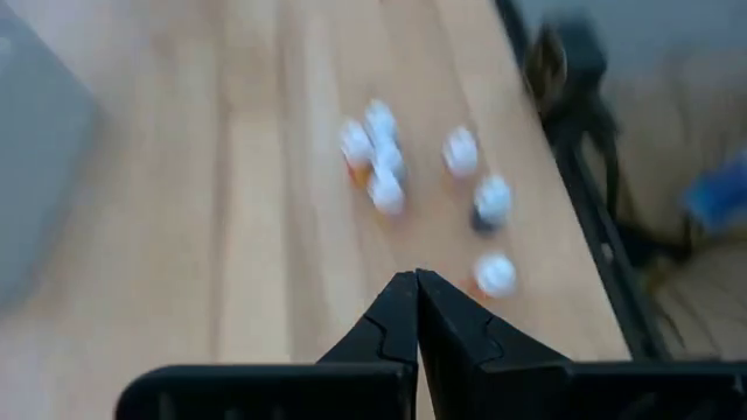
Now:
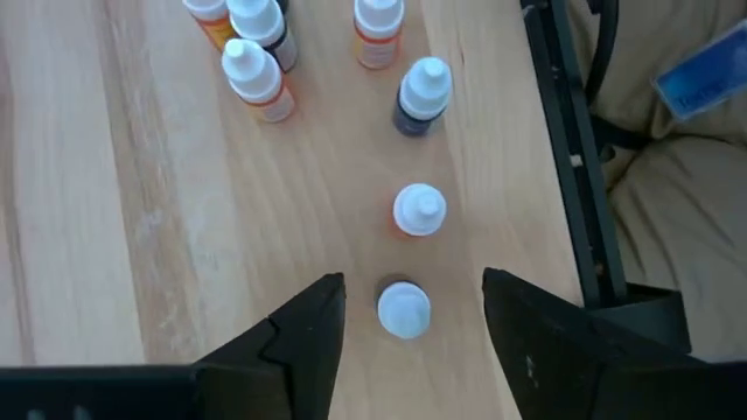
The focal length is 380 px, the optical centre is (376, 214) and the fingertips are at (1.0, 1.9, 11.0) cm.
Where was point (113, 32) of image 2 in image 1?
[291, 174]
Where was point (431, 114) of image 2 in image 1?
[497, 220]
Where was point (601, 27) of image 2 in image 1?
[607, 165]
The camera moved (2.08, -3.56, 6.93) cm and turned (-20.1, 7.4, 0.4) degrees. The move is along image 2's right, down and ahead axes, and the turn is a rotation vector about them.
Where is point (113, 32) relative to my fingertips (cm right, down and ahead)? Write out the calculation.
Match in image 1: (291, 174)
Lens distortion: small
Corrected for the turn = (291, 174) rotated by (20.1, -7.4, -0.4) degrees = (224, 24)
Shift in x = 224 − 113 = 111 px
Pixels from centre = 224 − 376 = -152 px
Depth = (focal length × move right − pixels from centre × move ahead) / shift = (380 × 2.08 − (-152) × 6.93) / 111 = (790.4 − (-1053.36)) / 111 = 1843.76 / 111 = 16.6 cm
Right of the camera ≈ -11.7 cm
Down from the camera ≈ -8.1 cm
Offset = (right, down, depth) − fingertips = (-11.7, -8.1, 16.6) − (1.0, 1.9, 11.0) = (-12.7, -10.0, 5.6) cm
Between the fingers? no
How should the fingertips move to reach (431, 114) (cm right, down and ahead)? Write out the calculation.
Match in image 1: (497, 220)
Lens distortion: small
Corrected for the turn = (497, 220) rotated by (20.1, -7.4, -0.4) degrees = (449, 83)
Shift in y = 83 − 114 = -31 px
Pixels from centre = 83 − 214 = -131 px
Depth = (focal length × move down − pixels from centre × move ahead) / shift = (380 × (-3.56) − (-131) × 6.93) / (-31) = (-1352.8 − (-907.83)) / (-31) = -444.97 / (-31) = 14.4 cm
Right of the camera = (x − centre x) × depth / focal length = (431 − 376) × 14.4 / 380 = 2.1 cm
Down from the camera = (y − centre y) × depth / focal length = (114 − 214) × 14.4 / 380 = -3.8 cm
Offset = (right, down, depth) − fingertips = (2.1, -3.8, 14.4) − (1.0, 1.9, 11.0) = (1.1, -5.7, 3.4) cm
Between the fingers? no
